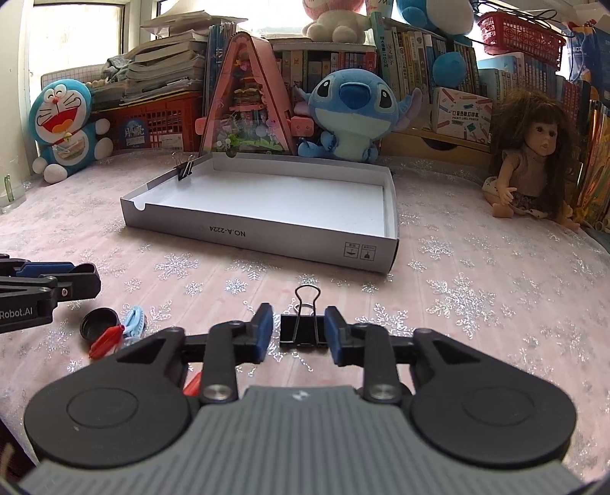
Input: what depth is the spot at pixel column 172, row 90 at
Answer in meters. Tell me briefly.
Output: 0.490 metres.
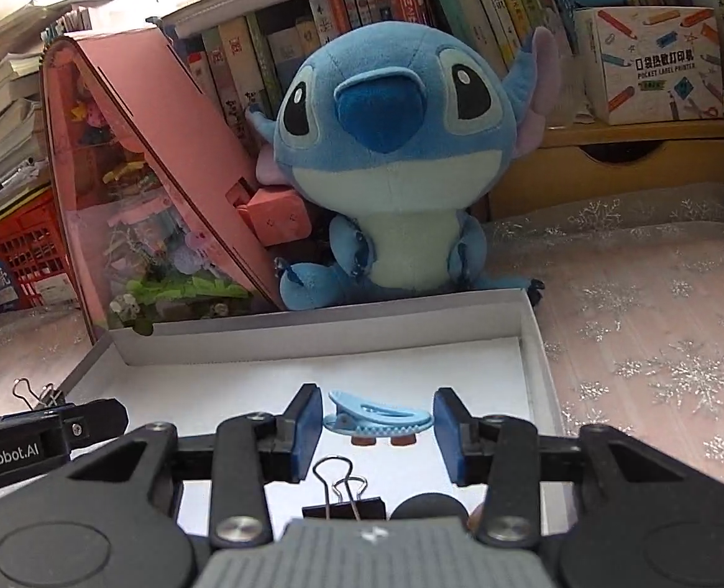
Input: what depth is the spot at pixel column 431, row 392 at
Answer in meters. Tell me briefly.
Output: 0.239 metres.
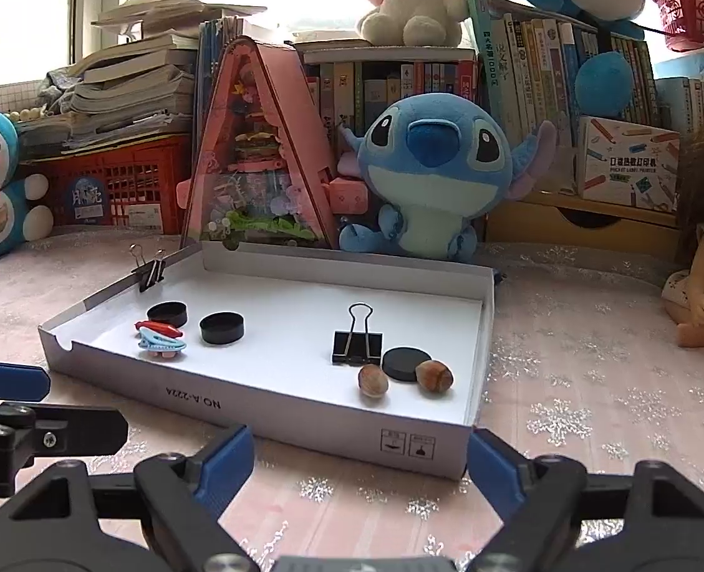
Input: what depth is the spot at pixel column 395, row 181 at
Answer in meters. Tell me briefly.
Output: 0.421 metres.
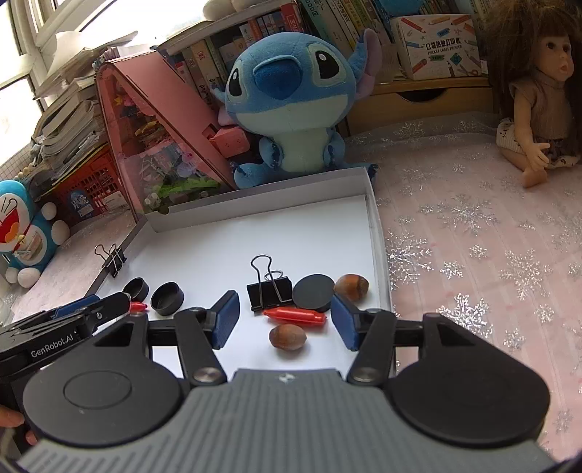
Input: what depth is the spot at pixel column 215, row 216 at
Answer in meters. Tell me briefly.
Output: 0.324 metres.
